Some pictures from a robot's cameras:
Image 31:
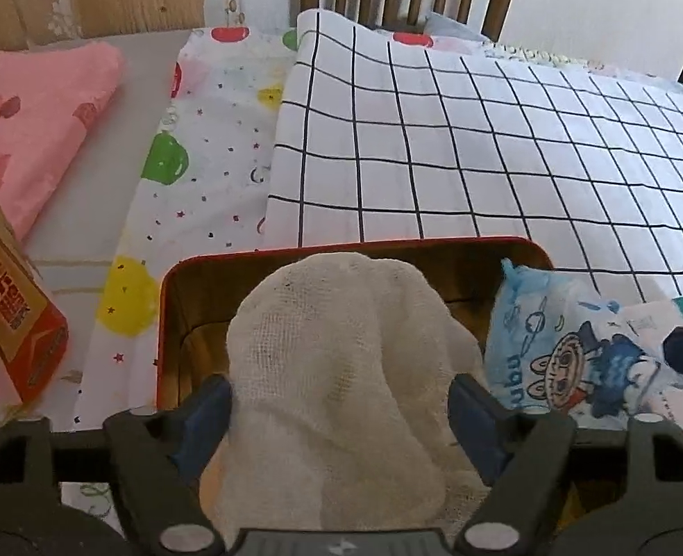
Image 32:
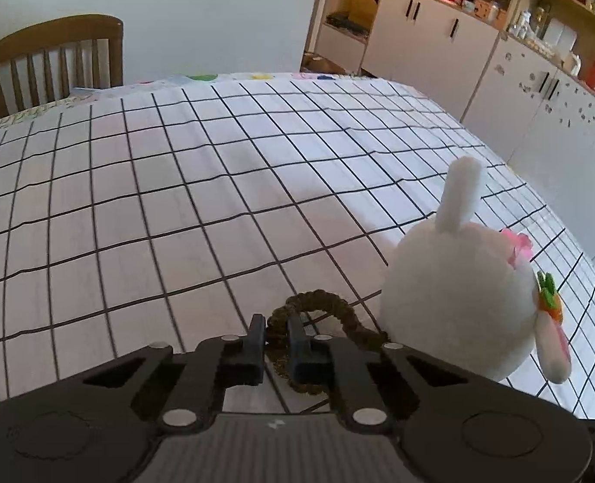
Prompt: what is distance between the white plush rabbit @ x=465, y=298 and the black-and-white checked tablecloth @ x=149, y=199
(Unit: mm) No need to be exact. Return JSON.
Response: {"estimate_mm": 223}

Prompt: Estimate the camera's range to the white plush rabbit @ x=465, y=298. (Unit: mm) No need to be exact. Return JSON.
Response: {"estimate_mm": 141}

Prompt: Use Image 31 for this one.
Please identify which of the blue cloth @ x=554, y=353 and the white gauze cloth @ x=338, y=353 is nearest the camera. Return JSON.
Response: {"estimate": "white gauze cloth"}

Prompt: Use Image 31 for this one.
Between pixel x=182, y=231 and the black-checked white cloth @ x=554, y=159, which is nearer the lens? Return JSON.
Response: {"estimate": "pixel x=182, y=231"}

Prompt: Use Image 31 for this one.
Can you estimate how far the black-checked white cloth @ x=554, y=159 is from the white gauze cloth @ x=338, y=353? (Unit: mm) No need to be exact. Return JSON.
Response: {"estimate_mm": 333}

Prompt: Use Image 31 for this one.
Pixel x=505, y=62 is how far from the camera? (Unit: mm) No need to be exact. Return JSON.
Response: {"estimate_mm": 492}

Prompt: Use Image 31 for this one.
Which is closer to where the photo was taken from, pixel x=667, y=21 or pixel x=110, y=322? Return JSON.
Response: {"estimate": "pixel x=110, y=322"}

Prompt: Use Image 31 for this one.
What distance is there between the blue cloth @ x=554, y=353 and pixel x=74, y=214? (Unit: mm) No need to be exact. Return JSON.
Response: {"estimate_mm": 303}

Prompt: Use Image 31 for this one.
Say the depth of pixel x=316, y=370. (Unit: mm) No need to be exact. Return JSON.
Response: {"estimate_mm": 139}

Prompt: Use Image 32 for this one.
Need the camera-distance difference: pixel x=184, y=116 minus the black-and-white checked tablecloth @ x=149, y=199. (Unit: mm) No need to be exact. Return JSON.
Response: {"estimate_mm": 83}

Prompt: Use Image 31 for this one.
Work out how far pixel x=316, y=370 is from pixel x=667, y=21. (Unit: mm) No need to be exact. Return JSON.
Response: {"estimate_mm": 1546}

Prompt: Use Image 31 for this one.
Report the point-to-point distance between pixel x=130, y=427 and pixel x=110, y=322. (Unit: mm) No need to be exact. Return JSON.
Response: {"estimate_mm": 200}

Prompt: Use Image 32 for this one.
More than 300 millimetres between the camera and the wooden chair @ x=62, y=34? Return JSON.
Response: {"estimate": true}

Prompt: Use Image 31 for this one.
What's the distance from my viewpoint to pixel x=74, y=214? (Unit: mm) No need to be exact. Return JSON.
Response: {"estimate_mm": 318}

